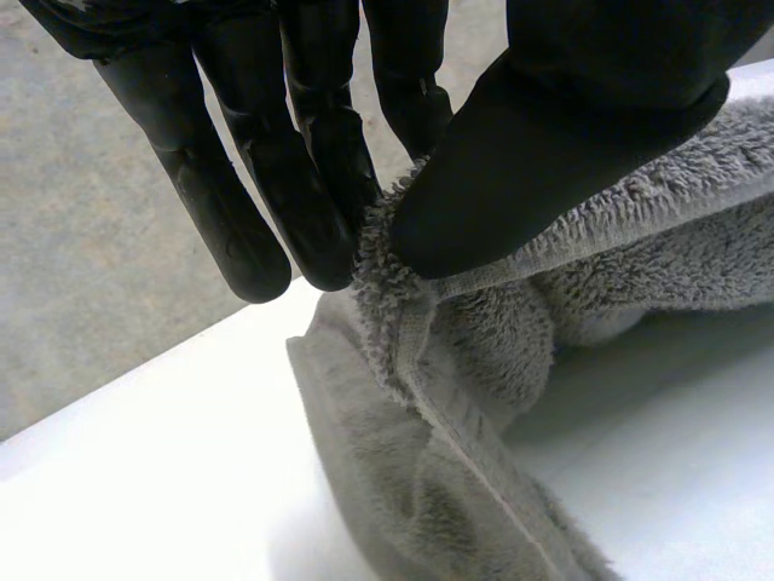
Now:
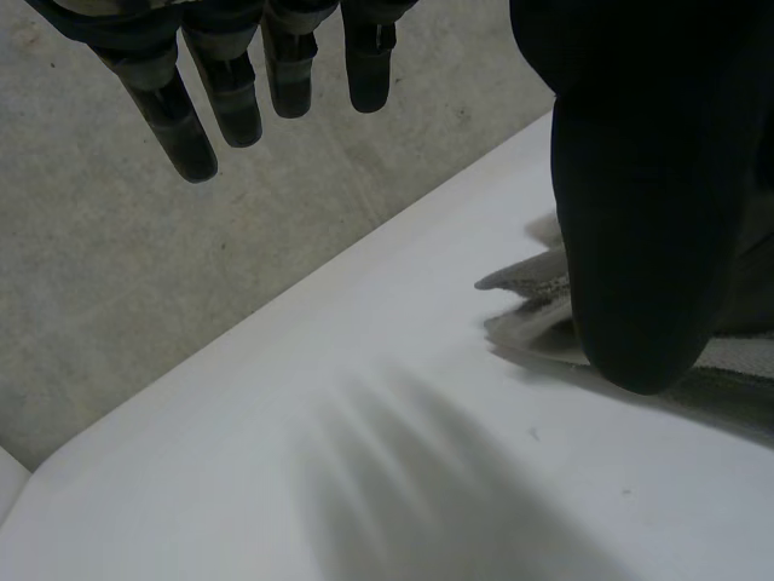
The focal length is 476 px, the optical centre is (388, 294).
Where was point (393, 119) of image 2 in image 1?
[381, 140]
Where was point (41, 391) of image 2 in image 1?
out of view
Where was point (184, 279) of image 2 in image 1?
[151, 279]
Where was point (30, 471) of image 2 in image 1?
out of view
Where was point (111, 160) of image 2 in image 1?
[87, 152]
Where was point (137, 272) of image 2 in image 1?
[102, 269]
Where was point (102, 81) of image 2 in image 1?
[85, 72]
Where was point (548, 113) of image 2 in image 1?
hidden
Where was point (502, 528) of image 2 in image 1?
out of view
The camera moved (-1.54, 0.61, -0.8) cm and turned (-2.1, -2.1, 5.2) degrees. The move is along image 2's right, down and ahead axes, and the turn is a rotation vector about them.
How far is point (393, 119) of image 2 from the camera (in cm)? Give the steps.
In image 1: (381, 140)
Lens distortion: small
With the camera's turn undone = (381, 140) rotated by (2.1, 2.1, -5.2) degrees = (384, 121)
Shift in x = 384 - 393 = -9 px, too small to triangulate
Depth by eye ≈ 70.9 cm
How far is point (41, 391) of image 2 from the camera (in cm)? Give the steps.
In image 1: out of view, so can't triangulate
Depth by eye ≈ 59.5 cm
